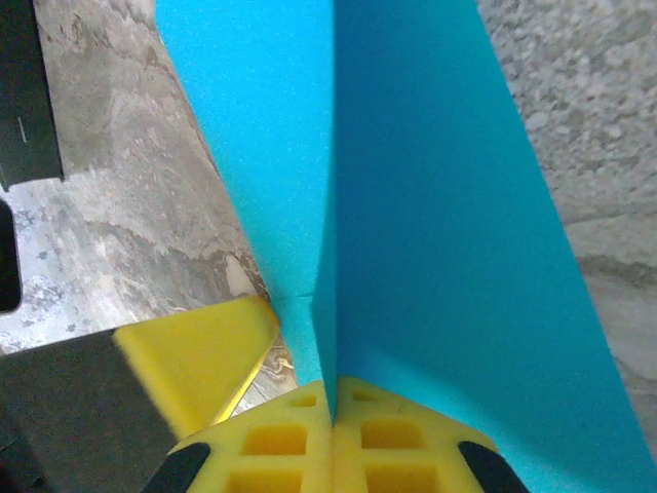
[request] At what distance from the camera does the spot at pixel <365, 239> appear in cm?
[reply] 9.6
[request] Let me know the depth of the spot at pixel <182, 332>. (in cm)
[reply] 10.7
[request] is the spot at pixel <508, 416> closer than 15 centimeters to the camera
[reply] Yes.
